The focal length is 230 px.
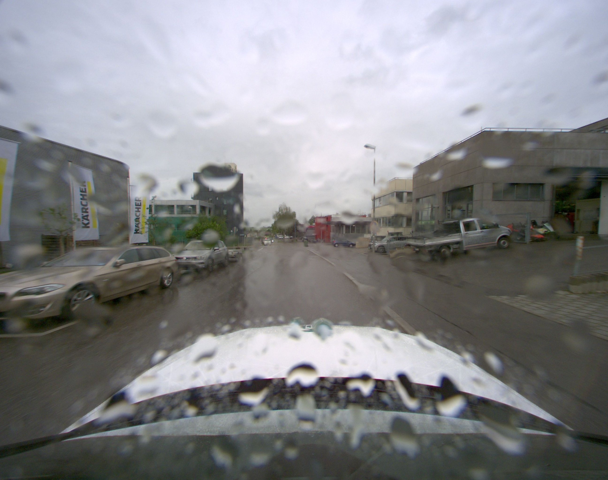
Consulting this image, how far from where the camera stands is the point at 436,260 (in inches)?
483

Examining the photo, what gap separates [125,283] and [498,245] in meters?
16.9

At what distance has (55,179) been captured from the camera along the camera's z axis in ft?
48.4

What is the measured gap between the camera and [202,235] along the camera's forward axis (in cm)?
1921

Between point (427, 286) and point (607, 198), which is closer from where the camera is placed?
point (427, 286)

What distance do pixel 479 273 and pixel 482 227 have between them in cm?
569

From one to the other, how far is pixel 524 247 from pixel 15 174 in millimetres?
23819

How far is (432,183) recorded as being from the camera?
22.1 m

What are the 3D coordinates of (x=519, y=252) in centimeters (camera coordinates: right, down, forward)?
(1022, 66, 1100)

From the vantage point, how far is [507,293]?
5907mm

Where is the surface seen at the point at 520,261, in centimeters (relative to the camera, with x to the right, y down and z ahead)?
(869, 91, 933)

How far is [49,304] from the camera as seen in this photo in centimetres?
418

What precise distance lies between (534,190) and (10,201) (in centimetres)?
2908

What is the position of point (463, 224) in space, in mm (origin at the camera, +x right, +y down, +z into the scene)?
(8553, -749, 12554)

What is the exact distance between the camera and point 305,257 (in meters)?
18.7

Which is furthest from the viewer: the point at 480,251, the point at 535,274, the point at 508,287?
the point at 480,251

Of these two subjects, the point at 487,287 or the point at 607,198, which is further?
the point at 607,198

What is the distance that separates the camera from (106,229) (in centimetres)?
1808

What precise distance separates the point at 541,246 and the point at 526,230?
6.34ft

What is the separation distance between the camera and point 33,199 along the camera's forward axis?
13.7 meters

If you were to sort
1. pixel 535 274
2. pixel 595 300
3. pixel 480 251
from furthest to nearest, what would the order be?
pixel 480 251 → pixel 535 274 → pixel 595 300

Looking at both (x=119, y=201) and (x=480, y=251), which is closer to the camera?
(x=480, y=251)

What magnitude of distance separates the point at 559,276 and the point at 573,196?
3069 cm
